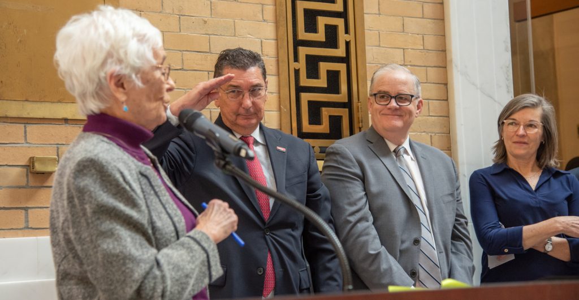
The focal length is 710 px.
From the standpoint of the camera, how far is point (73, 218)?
1.57 metres

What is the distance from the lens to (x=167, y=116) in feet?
7.98

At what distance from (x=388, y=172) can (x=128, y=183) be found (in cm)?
162

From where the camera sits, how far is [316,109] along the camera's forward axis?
3672mm

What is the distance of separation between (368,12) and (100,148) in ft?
8.26

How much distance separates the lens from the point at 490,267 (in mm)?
3303

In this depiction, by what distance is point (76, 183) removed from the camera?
1.56 m

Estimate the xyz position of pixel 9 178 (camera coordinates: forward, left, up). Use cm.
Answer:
(303, 120, -12)

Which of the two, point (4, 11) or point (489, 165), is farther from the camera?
point (489, 165)

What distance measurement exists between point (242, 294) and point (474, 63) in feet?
7.24

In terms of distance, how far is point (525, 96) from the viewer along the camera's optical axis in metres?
3.46

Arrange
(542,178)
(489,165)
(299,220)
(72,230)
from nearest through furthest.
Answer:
(72,230), (299,220), (542,178), (489,165)

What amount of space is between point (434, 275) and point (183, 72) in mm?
1499

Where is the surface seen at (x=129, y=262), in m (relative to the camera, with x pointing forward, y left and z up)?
(1.52, 0.34, -0.24)

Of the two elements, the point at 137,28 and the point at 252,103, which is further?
the point at 252,103

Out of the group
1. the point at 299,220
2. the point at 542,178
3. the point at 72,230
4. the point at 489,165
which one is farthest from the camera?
the point at 489,165

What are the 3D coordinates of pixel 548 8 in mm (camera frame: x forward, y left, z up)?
(5375, -1969, 1078)

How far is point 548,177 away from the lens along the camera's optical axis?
336cm

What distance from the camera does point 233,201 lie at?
8.59 feet

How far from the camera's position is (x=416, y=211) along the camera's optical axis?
2.95 meters

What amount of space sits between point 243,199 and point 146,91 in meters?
0.97

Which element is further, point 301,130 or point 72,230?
point 301,130

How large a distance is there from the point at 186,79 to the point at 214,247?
1.84m
